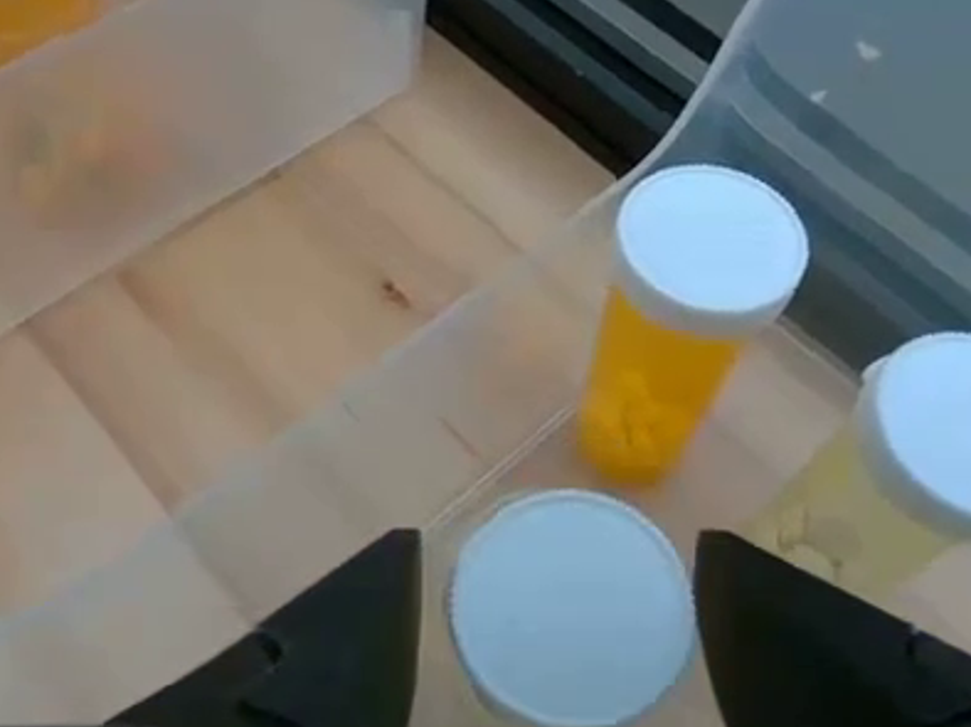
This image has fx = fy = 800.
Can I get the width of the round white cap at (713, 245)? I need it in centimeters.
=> roughly 2.5 cm
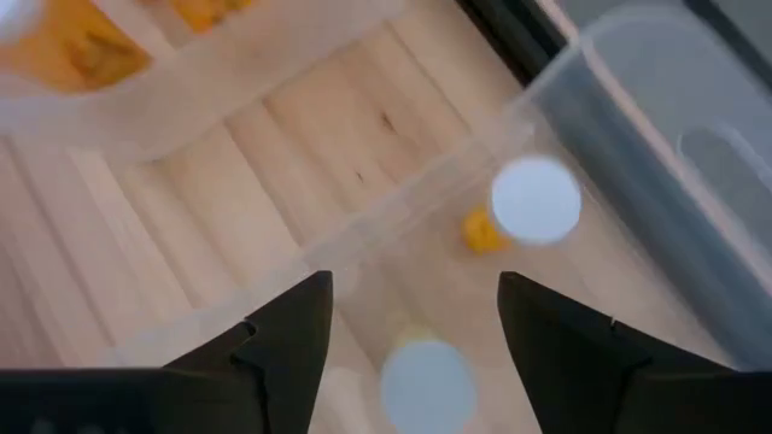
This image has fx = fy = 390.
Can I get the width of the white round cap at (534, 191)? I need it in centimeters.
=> roughly 2.5 cm
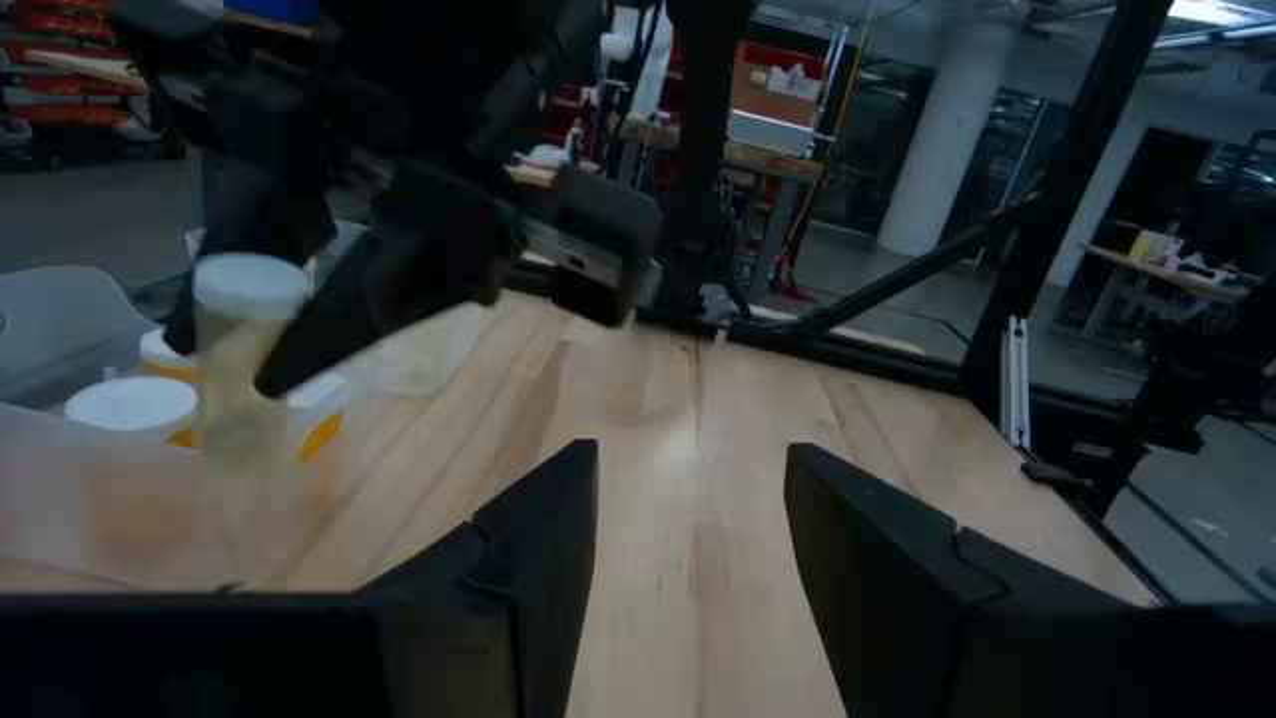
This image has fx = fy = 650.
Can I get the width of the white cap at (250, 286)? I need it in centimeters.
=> roughly 2.9 cm
